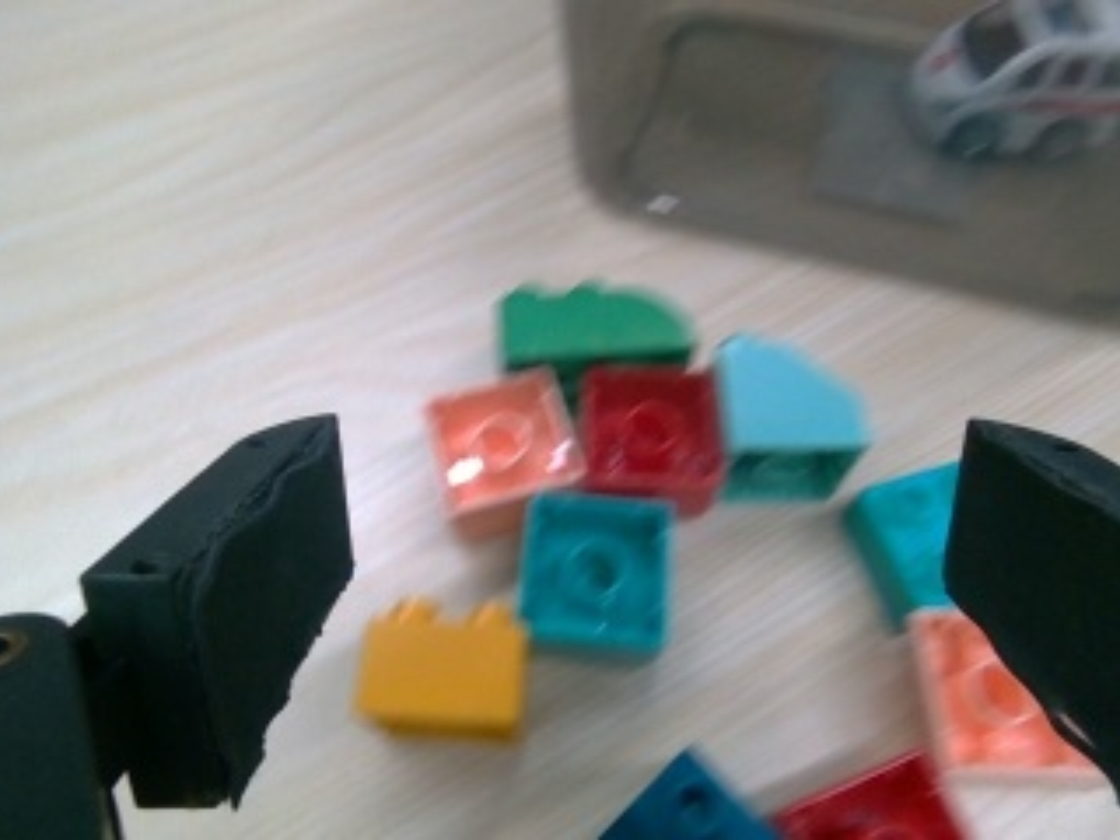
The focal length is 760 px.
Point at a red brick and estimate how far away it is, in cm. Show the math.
Pixel: (652, 435)
Edge pixels: (652, 369), (652, 495)
Span in pixels = 495 - 369 = 126 px
Real span: about 3.2 cm
Distance from the camera = focal length * real span / span in pixels = 760 * 3.2 / 126 = 19.3 cm
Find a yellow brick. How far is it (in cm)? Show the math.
Pixel: (446, 666)
Edge pixels: (357, 661), (528, 671)
Span in pixels = sqrt((528 - 357)^2 + (671 - 661)^2) = 171 px
Real span: about 3.4 cm
Distance from the camera = focal length * real span / span in pixels = 760 * 3.4 / 171 = 15.1 cm
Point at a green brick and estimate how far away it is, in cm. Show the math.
Pixel: (593, 330)
Edge pixels: (498, 351), (694, 340)
Span in pixels = sqrt((694 - 498)^2 + (351 - 340)^2) = 196 px
Real span: about 4.7 cm
Distance from the camera = focal length * real span / span in pixels = 760 * 4.7 / 196 = 18.2 cm
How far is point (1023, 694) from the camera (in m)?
0.155
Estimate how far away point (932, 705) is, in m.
0.151
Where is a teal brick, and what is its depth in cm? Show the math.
Pixel: (596, 572)
Edge pixels: (591, 655), (596, 498)
Span in pixels = sqrt((596 - 591)^2 + (655 - 498)^2) = 157 px
Real span: about 3.4 cm
Distance from the camera = focal length * real span / span in pixels = 760 * 3.4 / 157 = 16.5 cm
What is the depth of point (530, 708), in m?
0.171
